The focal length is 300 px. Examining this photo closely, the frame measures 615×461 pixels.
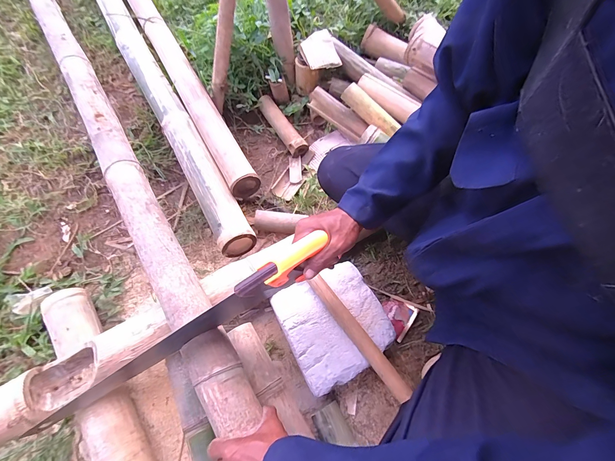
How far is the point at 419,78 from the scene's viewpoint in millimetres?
807

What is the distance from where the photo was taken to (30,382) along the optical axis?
491 millimetres

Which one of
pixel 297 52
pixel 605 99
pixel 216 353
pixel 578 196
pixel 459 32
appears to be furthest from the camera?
pixel 297 52

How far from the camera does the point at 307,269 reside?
16.13 inches

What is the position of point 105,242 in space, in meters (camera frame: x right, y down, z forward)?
(-0.533, 0.033, 0.781)

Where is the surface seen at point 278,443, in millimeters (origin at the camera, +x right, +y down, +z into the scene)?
(-37, 272, 377)

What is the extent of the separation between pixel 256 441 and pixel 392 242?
52.0cm

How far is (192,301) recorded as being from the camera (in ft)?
1.624

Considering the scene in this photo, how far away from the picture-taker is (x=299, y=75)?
0.881 metres

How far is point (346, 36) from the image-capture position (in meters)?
0.945

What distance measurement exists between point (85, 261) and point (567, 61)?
37.77 inches

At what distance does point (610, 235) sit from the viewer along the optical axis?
180mm

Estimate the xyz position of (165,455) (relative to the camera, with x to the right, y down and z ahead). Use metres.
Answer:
(-0.268, 0.424, 0.557)

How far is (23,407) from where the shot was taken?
465 millimetres

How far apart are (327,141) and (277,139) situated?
14.9 centimetres

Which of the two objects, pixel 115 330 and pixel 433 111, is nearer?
pixel 433 111

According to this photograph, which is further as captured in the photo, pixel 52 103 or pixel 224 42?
pixel 52 103

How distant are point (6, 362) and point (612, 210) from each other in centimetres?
101.3

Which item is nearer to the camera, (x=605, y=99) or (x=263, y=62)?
(x=605, y=99)

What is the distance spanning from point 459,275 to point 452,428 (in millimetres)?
173

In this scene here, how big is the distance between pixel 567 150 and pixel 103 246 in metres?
0.925

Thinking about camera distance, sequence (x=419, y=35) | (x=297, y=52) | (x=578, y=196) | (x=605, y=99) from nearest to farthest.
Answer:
(x=605, y=99), (x=578, y=196), (x=419, y=35), (x=297, y=52)

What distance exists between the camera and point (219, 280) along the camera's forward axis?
59.3 cm
